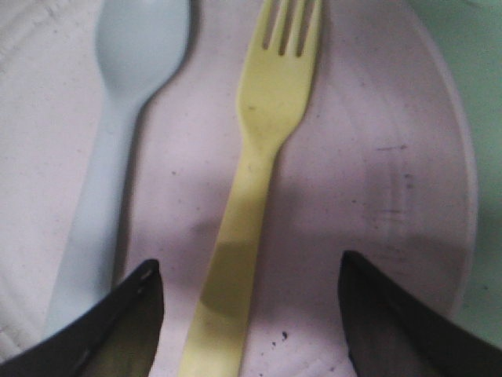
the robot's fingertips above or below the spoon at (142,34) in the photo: Below.
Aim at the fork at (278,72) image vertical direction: Up.
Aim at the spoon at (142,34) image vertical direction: Up.
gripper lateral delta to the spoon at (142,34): Left 40 mm.
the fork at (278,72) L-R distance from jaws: Right 7 mm.
